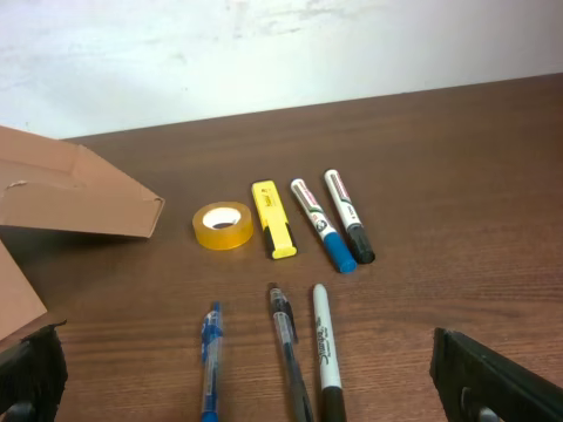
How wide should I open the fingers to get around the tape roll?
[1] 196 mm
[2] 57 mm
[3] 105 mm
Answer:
[2]
